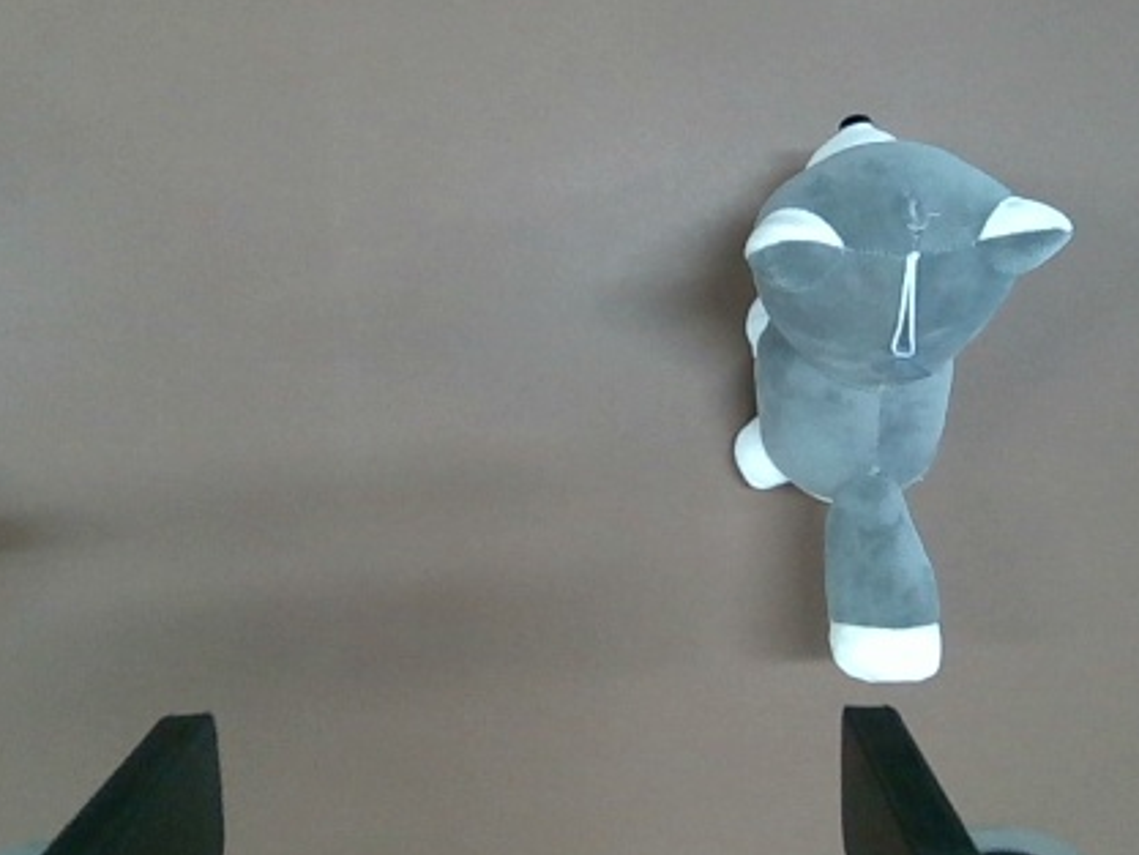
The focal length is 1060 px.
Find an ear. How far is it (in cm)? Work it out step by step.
Position in the image: (1022, 230)
Opposite edges: (991, 264), (1047, 208)
Span in pixels = sqrt((1047 - 991)^2 + (264 - 208)^2) = 79 px
Actual span ≈ 3.3 cm
Distance from the camera = focal length * actual span / span in pixels = 1060 * 3.3 / 79 = 44.3 cm
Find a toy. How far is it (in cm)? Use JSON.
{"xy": [889, 249], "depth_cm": 45.0}
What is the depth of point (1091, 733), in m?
0.617
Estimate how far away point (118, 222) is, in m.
0.595
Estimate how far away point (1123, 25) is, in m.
0.608
